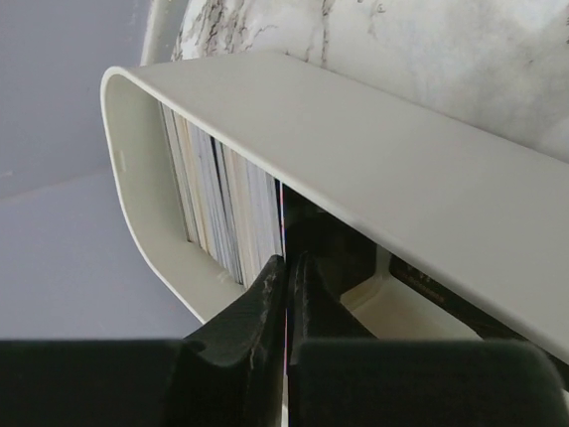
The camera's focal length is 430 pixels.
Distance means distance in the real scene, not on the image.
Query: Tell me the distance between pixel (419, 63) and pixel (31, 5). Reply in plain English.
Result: roughly 23.7 cm
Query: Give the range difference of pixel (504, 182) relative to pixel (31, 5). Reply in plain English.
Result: -14.7 cm.
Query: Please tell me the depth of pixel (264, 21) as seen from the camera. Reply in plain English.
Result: The camera is 21.2 cm from pixel (264, 21).
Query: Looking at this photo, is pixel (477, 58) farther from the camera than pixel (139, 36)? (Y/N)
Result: N
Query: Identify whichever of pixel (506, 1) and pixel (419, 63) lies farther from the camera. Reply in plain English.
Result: It's pixel (419, 63).
